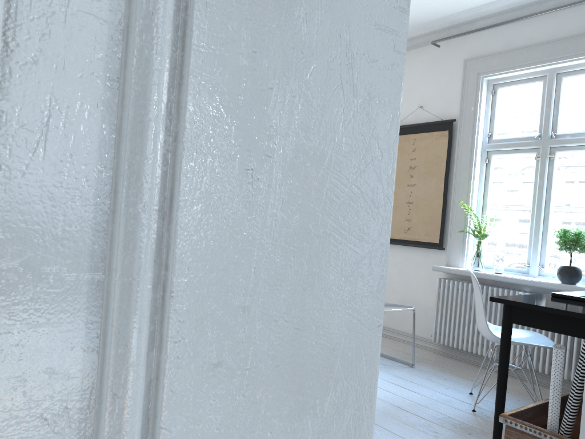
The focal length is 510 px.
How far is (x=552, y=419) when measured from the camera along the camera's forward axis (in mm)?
2025

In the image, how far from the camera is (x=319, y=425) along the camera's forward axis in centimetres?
24

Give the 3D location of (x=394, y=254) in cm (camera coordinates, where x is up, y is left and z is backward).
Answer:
(-24, -98, -486)

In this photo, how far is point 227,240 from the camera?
0.66ft

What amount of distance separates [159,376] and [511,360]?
13.2 feet

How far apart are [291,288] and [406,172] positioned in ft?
15.4

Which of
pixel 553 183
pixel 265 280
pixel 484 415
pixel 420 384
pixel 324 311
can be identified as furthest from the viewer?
pixel 553 183

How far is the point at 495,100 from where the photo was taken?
167 inches

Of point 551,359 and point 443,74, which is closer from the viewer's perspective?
point 551,359

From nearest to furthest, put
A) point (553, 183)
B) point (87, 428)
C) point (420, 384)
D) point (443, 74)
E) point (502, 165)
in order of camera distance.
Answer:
1. point (87, 428)
2. point (420, 384)
3. point (553, 183)
4. point (502, 165)
5. point (443, 74)

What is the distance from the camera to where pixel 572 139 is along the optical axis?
370cm

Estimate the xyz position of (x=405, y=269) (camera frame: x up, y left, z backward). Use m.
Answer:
(-0.38, -1.06, -4.75)

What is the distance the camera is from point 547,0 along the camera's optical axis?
3.74 m

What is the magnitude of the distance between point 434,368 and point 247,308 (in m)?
3.95

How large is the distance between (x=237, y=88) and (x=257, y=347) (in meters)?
0.11

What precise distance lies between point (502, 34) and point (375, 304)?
449cm

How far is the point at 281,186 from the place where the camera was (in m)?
0.22

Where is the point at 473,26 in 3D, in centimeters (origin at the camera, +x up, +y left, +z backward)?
(169, -152, -423)

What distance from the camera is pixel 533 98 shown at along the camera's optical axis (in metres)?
4.00

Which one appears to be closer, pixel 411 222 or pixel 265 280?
pixel 265 280

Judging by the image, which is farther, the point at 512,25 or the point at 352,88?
the point at 512,25

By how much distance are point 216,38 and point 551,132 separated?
4.17m

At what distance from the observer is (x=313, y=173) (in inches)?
9.0
